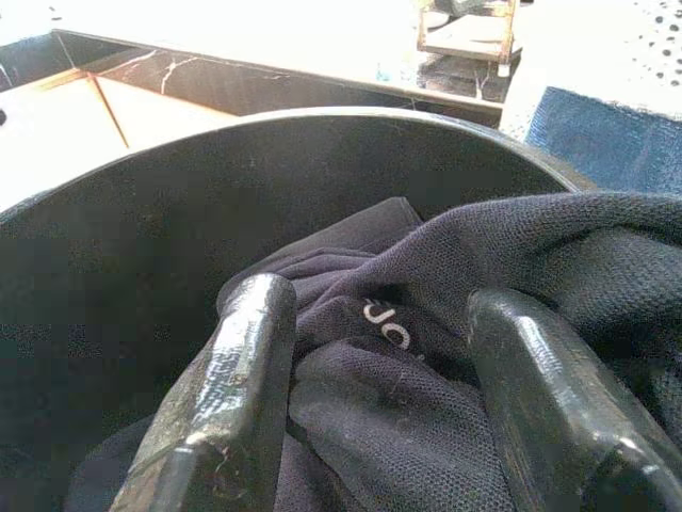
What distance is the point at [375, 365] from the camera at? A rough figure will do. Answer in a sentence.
That's 114 millimeters.
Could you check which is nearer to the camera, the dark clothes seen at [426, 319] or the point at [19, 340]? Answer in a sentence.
The dark clothes seen at [426, 319] are closest.
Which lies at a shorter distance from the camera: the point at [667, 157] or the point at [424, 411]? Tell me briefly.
The point at [424, 411].
